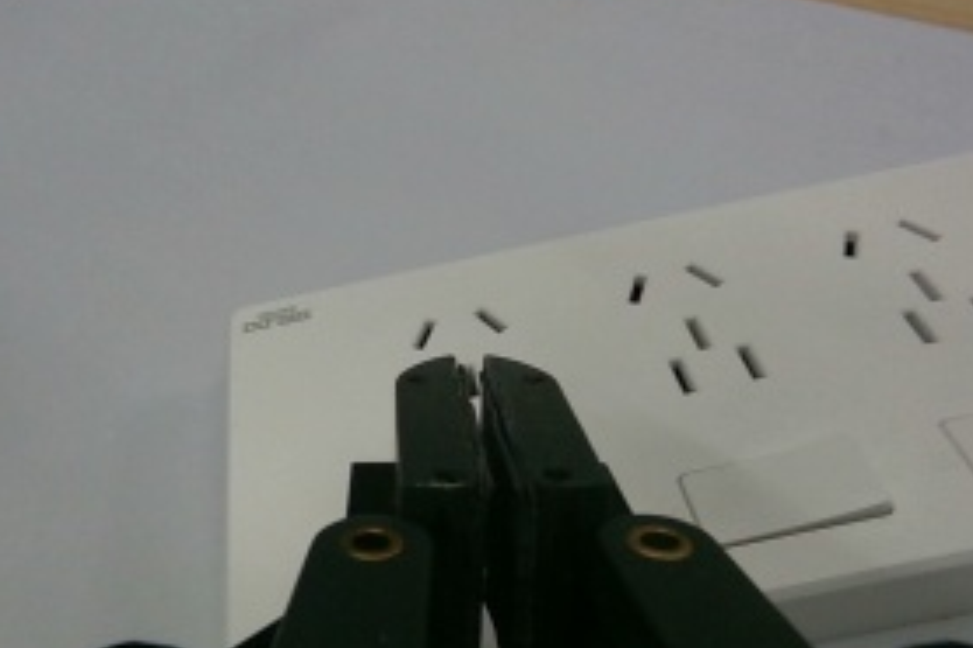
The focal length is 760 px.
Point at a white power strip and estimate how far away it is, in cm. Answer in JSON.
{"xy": [841, 355], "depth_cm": 13.6}
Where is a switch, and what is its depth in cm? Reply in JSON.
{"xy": [803, 488], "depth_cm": 12.1}
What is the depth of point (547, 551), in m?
0.07
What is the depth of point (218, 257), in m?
0.22
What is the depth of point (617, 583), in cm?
6.5
